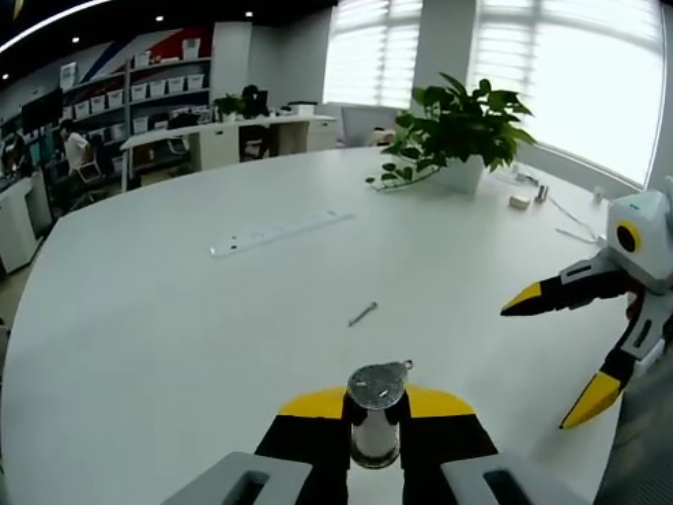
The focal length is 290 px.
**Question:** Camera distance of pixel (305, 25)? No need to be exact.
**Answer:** Roughly 150 inches.

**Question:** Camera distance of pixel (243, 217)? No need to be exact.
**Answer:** Roughly 23 inches.

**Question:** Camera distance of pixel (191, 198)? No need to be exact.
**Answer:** Roughly 27 inches.

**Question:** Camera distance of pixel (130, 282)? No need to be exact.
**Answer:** Roughly 15 inches.

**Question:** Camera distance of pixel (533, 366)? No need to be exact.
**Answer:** Roughly 10 inches.

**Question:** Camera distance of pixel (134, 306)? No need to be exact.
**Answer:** Roughly 13 inches.

